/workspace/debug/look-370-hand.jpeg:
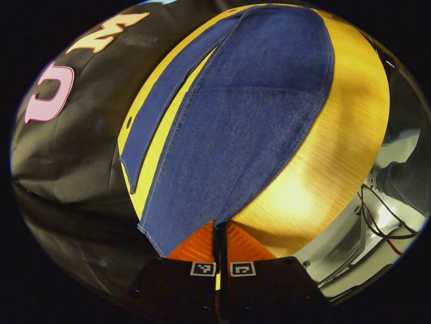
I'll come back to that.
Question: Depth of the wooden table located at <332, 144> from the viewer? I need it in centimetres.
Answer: 9.0

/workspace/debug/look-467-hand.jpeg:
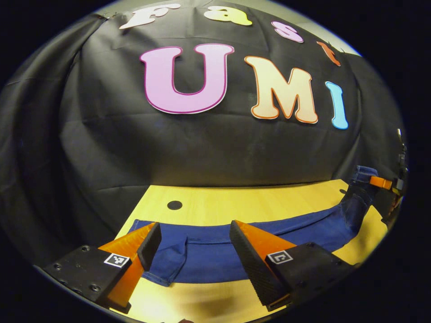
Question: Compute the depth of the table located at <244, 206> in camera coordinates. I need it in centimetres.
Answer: 49.6

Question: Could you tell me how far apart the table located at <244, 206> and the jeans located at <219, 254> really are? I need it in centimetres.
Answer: 24.9

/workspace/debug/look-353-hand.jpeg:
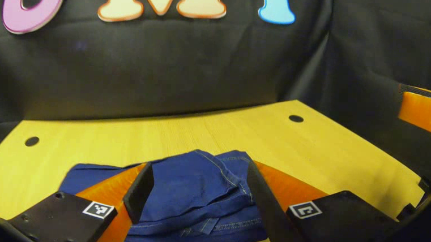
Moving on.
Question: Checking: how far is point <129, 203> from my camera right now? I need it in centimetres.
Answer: 9.0

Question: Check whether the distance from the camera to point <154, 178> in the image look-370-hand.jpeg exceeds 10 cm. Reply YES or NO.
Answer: YES

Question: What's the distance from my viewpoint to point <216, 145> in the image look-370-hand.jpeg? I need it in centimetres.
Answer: 16.9

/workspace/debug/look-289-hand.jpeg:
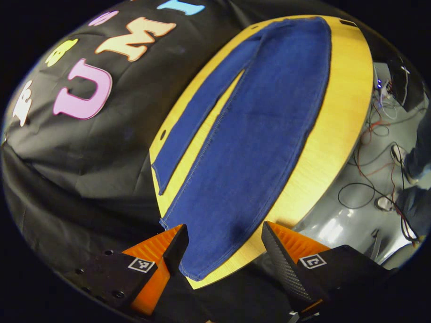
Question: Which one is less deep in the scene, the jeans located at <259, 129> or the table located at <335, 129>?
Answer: table

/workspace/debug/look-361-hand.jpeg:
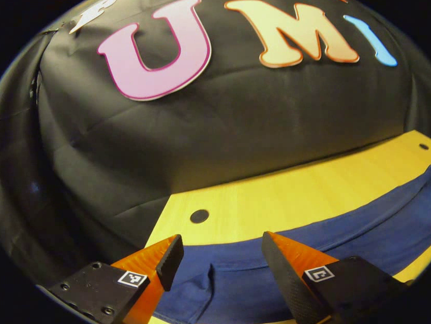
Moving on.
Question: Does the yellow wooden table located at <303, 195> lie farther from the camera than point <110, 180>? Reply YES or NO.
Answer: NO

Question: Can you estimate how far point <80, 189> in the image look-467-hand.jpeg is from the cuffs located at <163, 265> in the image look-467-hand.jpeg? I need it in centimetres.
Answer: 65.0

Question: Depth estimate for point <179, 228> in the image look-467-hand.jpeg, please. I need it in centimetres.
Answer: 35.9

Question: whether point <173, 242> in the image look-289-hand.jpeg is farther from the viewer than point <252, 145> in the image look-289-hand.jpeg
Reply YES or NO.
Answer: NO

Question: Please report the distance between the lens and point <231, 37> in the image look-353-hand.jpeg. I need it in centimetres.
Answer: 46.6

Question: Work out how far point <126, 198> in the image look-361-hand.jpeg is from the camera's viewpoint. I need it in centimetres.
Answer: 56.3

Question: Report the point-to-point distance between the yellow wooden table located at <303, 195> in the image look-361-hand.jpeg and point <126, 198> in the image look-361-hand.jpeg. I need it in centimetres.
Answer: 60.3

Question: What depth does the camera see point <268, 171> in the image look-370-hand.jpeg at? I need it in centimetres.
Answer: 12.4

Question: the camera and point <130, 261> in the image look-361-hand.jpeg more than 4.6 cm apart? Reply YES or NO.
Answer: YES

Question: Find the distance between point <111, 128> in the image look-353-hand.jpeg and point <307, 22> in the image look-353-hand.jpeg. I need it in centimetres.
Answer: 79.0

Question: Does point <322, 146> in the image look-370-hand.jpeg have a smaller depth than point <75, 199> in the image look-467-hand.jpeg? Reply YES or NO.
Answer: YES

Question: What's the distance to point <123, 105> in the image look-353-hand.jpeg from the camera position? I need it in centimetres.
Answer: 48.0

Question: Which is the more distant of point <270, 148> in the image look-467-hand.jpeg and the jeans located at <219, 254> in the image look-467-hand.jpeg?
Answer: point <270, 148> in the image look-467-hand.jpeg

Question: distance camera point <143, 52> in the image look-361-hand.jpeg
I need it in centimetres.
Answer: 29.8

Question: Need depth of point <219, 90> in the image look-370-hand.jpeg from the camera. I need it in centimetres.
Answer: 18.3

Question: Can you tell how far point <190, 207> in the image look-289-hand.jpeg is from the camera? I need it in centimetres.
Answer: 30.4

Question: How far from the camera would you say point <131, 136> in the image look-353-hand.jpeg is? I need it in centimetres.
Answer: 45.7

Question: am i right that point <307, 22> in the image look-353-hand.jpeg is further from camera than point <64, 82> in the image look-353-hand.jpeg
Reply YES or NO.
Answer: YES

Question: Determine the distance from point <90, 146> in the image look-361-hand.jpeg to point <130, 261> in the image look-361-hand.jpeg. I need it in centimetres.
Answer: 53.6

